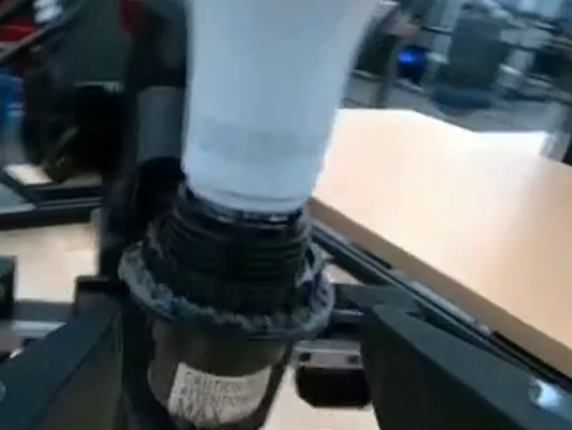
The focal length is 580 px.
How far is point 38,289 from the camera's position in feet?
1.532

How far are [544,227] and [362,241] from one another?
29.6cm

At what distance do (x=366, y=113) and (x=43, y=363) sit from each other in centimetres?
133.9

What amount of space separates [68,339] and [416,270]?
1.992 ft

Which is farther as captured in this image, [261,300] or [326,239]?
[326,239]

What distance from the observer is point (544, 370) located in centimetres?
55.7

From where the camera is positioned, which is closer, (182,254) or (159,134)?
(182,254)

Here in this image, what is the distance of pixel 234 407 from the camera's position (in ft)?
0.497

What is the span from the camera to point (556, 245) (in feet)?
2.599

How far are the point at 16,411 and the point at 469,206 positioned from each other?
870mm

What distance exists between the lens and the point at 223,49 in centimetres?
12.2

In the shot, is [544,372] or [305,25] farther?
[544,372]

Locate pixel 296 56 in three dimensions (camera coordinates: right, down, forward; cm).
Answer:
(0.2, -3.2, 11.9)

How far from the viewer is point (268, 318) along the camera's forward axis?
5.59 inches

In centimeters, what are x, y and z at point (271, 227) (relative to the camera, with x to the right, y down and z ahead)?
(-0.4, 0.3, 14.0)

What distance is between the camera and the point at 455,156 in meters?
1.149

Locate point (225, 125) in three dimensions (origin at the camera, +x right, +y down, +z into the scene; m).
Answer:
(-0.014, -0.020, 0.129)

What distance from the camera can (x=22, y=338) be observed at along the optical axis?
0.659ft

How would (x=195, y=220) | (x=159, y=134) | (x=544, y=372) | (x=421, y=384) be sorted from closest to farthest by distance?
(x=421, y=384) → (x=195, y=220) → (x=159, y=134) → (x=544, y=372)

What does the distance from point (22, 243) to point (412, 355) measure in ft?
1.714

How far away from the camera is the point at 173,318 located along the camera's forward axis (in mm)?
137

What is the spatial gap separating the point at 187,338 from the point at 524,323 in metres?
0.505

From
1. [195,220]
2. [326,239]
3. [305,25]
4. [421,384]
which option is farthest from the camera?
[326,239]
